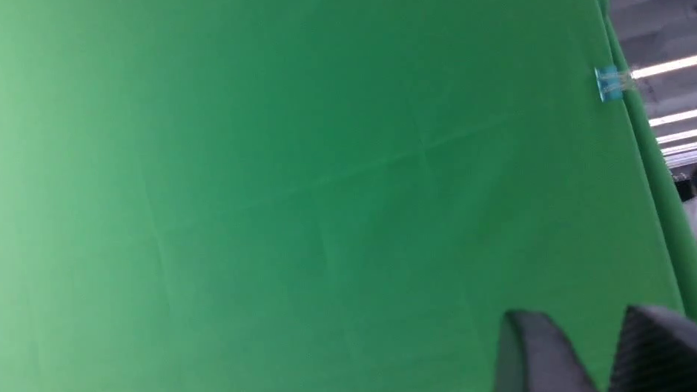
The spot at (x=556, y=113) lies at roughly 59.2 cm from the camera.
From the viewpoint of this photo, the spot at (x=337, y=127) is 63.2 cm away.
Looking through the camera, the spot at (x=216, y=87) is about 65.8 cm away.
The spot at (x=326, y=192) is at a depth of 63.1 cm.
